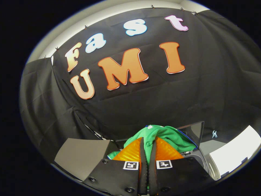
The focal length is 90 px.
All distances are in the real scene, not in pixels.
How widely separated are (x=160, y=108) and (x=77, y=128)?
104.8 centimetres

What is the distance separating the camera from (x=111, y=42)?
60.8 centimetres

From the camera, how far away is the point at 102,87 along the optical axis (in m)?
0.776

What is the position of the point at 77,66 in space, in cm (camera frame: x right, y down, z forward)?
(-57.3, -36.1, 72.7)

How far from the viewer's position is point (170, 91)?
0.690m

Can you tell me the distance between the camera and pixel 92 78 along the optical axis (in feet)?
2.472

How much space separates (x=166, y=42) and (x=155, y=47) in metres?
0.109

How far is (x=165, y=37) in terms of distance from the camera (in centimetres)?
52.4

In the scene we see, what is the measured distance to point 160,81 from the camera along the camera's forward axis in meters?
0.674

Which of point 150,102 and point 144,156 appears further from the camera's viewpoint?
point 150,102

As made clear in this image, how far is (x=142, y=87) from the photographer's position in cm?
71.9

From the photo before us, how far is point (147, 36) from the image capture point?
0.550 meters

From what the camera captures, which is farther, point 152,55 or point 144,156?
point 152,55

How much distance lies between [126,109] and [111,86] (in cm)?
28.9

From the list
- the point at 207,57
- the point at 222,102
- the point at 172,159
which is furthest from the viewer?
the point at 222,102

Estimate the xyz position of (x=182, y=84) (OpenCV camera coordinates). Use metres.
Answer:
(0.442, -0.140, 0.645)

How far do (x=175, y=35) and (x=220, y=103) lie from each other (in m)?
0.963

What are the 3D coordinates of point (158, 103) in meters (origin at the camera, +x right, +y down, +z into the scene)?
(0.248, 0.054, 0.747)

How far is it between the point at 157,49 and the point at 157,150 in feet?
2.434

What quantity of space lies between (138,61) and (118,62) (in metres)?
0.166

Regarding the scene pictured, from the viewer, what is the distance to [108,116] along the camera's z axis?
0.916 m

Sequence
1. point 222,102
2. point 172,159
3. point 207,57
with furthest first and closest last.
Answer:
point 222,102 → point 207,57 → point 172,159

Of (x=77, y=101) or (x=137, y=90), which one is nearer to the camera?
(x=137, y=90)
